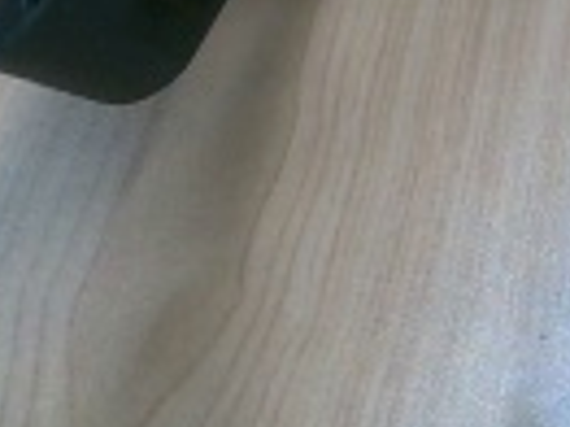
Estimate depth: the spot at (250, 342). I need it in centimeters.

13.4 cm

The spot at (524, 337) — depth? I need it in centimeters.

13.5 cm

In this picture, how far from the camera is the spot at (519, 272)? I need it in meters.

0.141 m

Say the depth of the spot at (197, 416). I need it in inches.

5.1 in

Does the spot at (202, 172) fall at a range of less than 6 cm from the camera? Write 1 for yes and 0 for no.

0

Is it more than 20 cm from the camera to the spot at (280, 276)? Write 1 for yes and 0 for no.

0

